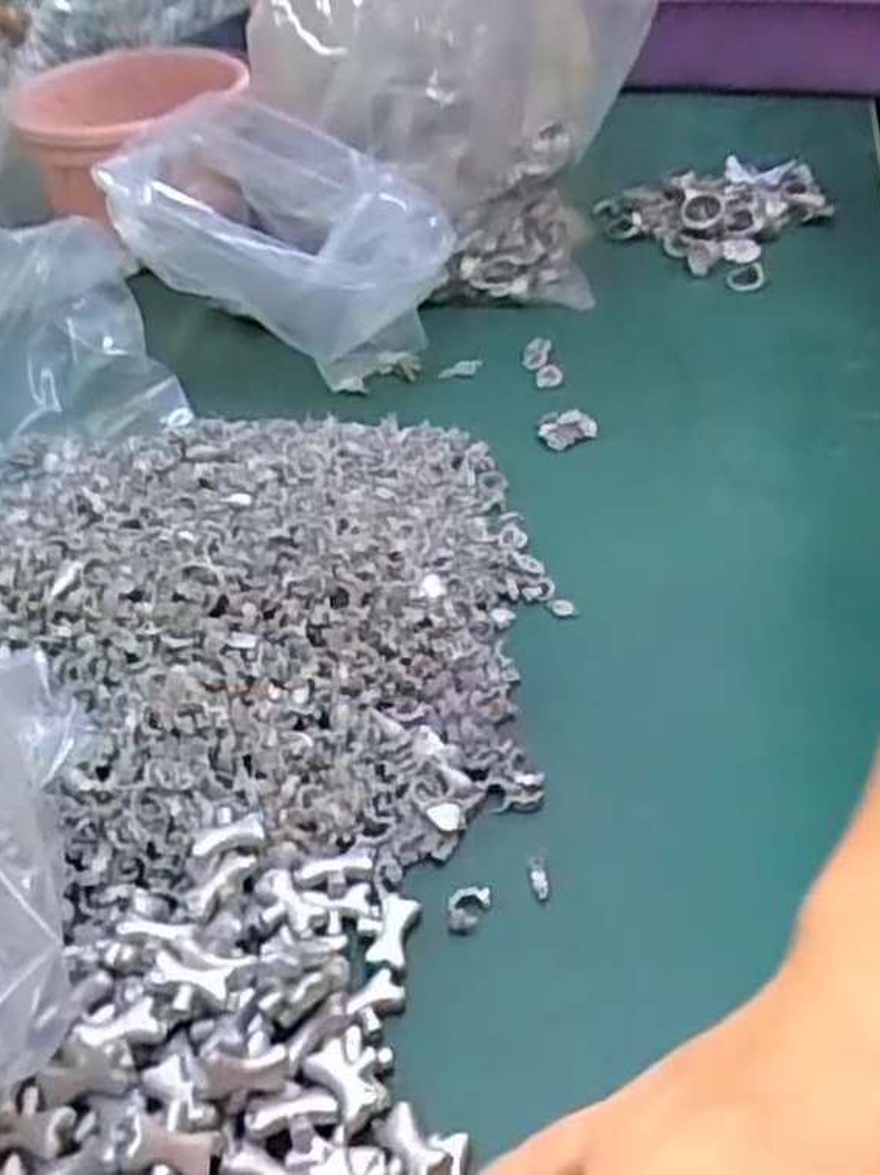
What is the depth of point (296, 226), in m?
0.49
